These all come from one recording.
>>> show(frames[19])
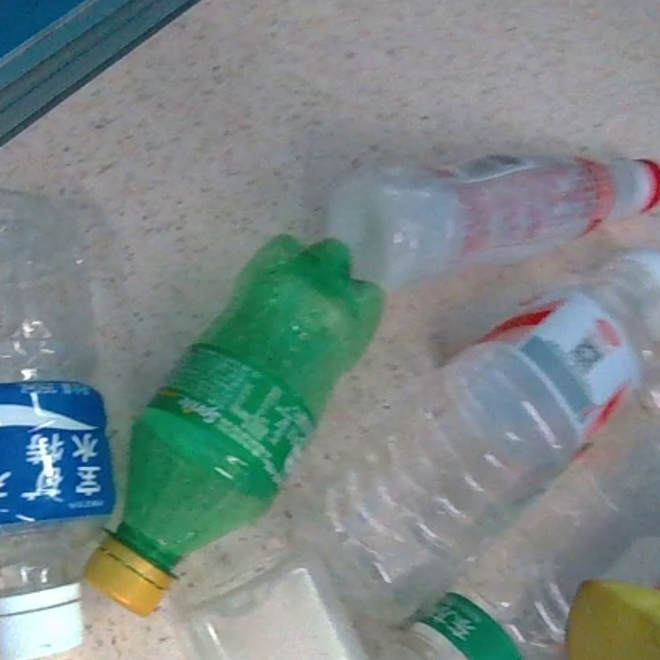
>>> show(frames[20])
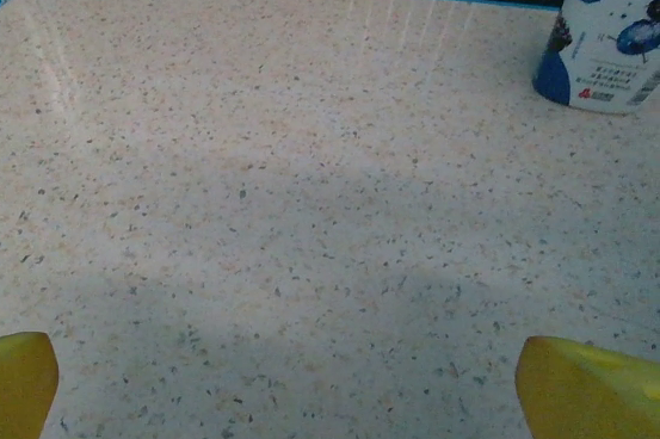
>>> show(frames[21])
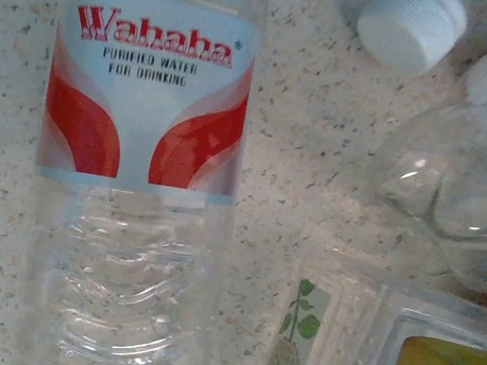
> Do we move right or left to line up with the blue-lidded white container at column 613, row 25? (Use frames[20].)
right
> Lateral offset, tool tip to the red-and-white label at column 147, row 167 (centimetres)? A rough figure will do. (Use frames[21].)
1 to the left
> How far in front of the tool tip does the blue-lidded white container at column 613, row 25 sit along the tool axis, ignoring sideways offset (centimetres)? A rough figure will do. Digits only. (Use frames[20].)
19
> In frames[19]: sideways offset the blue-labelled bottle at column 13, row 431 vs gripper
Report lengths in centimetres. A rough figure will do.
8 to the left
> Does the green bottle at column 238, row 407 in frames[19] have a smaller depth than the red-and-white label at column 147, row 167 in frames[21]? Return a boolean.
False
